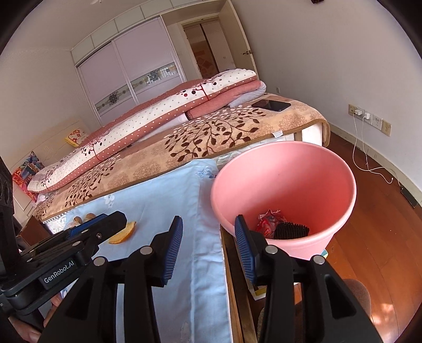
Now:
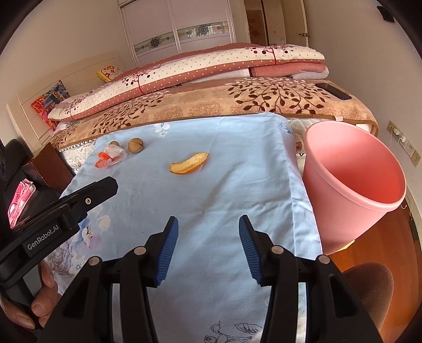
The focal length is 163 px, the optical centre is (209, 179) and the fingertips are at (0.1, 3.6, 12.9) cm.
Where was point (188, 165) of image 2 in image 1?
[122, 234]
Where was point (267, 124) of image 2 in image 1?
[188, 176]
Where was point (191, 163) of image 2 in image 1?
[125, 233]
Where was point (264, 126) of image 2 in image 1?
[185, 179]
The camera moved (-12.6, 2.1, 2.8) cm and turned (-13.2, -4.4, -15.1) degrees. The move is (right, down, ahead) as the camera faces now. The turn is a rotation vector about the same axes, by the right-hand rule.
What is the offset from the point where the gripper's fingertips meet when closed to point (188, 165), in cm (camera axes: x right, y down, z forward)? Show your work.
In image 1: (122, 234)
Lens distortion: too large to triangulate
Depth ~ 26.1 cm
Right of the camera = (x - centre x) * depth / focal length = (188 - 209) * 26.1 / 163 = -3.4 cm
Down from the camera = (y - centre y) * depth / focal length = (165 - 179) * 26.1 / 163 = -2.2 cm
From the fingertips = (right, down, depth) - fingertips = (-3.4, -2.2, 26.1) - (0.1, 3.6, 12.9) = (-3.5, -5.8, 13.2) cm
Between the fingers? no
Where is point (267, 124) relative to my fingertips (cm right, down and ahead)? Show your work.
In image 1: (188, 176)
Lens distortion: too large to triangulate
Depth ~ 30.7 cm
Right of the camera ~ 12.0 cm
Down from the camera ~ -11.2 cm
From the fingertips = (right, down, depth) - fingertips = (12.0, -11.2, 30.7) - (0.1, 3.6, 12.9) = (11.9, -14.8, 17.8) cm
Between the fingers? no
